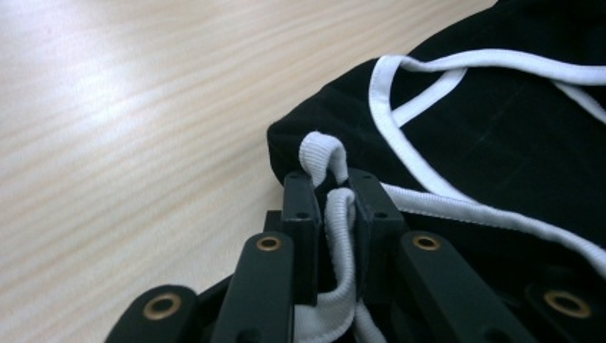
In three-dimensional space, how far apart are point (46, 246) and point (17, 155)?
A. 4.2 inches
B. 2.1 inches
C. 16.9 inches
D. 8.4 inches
B
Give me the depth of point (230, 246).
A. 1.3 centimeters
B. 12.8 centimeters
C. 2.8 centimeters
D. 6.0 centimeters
B
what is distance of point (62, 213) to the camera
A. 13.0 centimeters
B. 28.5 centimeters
A
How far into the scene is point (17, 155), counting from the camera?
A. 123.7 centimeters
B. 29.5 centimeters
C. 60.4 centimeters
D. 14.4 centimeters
D
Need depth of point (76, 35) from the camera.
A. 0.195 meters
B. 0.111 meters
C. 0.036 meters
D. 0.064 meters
A
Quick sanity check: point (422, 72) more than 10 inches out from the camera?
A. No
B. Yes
A
